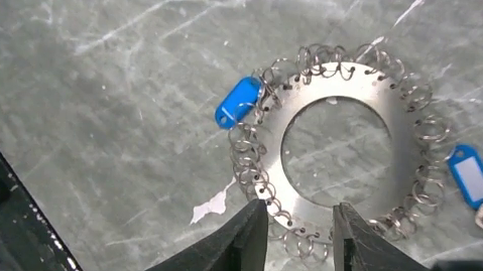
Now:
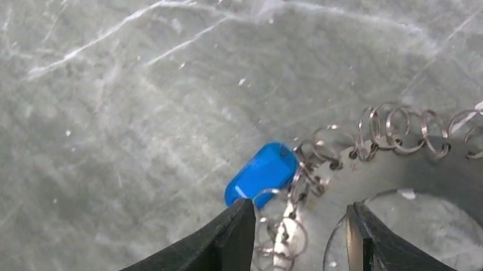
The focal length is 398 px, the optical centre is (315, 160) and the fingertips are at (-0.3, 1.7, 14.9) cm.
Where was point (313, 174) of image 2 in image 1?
[273, 94]
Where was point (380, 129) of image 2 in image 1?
[313, 62]
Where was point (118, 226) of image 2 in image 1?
[138, 146]
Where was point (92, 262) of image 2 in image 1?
[118, 175]
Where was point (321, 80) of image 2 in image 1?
[276, 38]
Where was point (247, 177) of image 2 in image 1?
[229, 101]
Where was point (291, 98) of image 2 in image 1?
[258, 50]
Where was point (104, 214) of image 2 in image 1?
[128, 139]
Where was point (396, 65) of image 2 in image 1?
[322, 25]
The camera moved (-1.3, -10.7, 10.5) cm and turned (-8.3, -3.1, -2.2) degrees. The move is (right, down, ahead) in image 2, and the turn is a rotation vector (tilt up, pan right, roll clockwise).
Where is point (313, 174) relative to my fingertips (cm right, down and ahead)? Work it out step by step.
Same point in image 1: (273, 94)
Lens distortion: small
Without the rotation = (273, 94) rotated by (8.3, 3.1, 2.2) degrees = (297, 32)
Parallax in y = 32 - 174 = -142 px
Pixels from centre = 32 - 160 = -128 px
Depth = (focal length × move down - pixels from centre × move ahead) / parallax = (398 × (-10.7) - (-128) × 10.5) / (-142) = (-4258.6 - (-1344)) / (-142) = -2914.6 / (-142) = 20.5 cm
Right of the camera = (x - centre x) × depth / focal length = (313 - 315) × 20.5 / 398 = -0.1 cm
Down from the camera = (y - centre y) × depth / focal length = (174 - 160) × 20.5 / 398 = 0.7 cm
From the fingertips = (right, down, depth) - fingertips = (-0.1, 0.7, 20.5) - (-0.3, 1.7, 14.9) = (0.2, -1.0, 5.6) cm
Between the fingers? no
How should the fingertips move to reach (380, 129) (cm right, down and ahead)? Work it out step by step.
Same point in image 1: (313, 62)
Lens distortion: small
Without the rotation = (313, 62) rotated by (8.3, 3.1, 2.2) degrees = (340, -2)
Parallax in y = -2 - 129 = -131 px
Pixels from centre = -2 - 160 = -162 px
Depth = (focal length × move down - pixels from centre × move ahead) / parallax = (398 × (-10.7) - (-162) × 10.5) / (-131) = (-4258.6 - (-1701)) / (-131) = -2557.6 / (-131) = 19.5 cm
Right of the camera = (x - centre x) × depth / focal length = (380 - 315) × 19.5 / 398 = 3.2 cm
Down from the camera = (y - centre y) × depth / focal length = (129 - 160) × 19.5 / 398 = -1.5 cm
From the fingertips = (right, down, depth) - fingertips = (3.2, -1.5, 19.5) - (-0.3, 1.7, 14.9) = (3.5, -3.2, 4.6) cm
Between the fingers? no
